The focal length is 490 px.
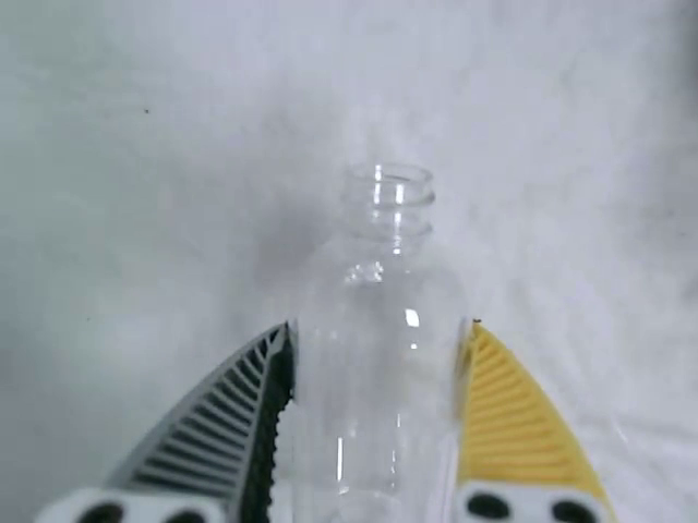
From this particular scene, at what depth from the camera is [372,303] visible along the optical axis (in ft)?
0.453

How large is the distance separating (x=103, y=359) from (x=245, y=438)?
0.259 feet

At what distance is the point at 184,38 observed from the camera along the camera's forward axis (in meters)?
0.131

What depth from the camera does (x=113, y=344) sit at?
0.150 metres

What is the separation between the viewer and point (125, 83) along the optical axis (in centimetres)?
13.5

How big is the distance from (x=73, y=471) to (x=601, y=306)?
0.558ft

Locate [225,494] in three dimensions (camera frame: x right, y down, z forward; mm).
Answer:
(-21, 38, 83)

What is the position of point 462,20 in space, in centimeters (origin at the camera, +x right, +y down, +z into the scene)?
(2.8, -6.2, 12.4)

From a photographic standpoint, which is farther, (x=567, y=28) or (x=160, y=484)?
(x=567, y=28)

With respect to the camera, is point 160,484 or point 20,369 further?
point 20,369

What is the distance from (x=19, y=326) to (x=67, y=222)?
38 mm

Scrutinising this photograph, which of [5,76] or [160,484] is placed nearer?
[160,484]

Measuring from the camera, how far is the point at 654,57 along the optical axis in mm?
122

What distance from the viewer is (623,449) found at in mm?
143

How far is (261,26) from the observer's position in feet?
0.423

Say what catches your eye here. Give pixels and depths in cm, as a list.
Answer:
- held bottle (377, 359): 13.6 cm

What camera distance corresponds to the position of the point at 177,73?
5.24 inches

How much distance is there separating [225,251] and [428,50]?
77 millimetres
